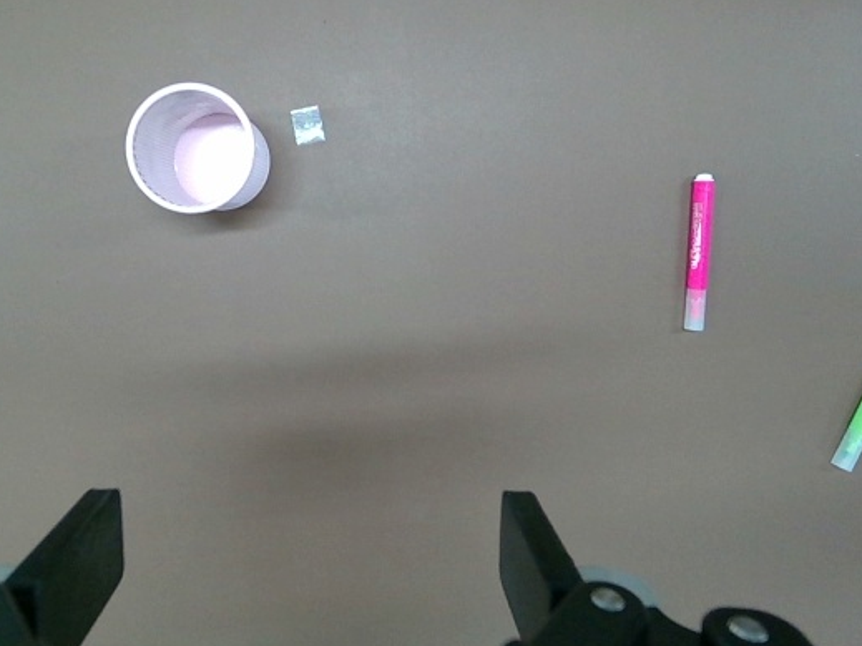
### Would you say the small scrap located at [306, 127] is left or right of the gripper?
left

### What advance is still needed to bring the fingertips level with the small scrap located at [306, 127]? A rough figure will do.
38 centimeters

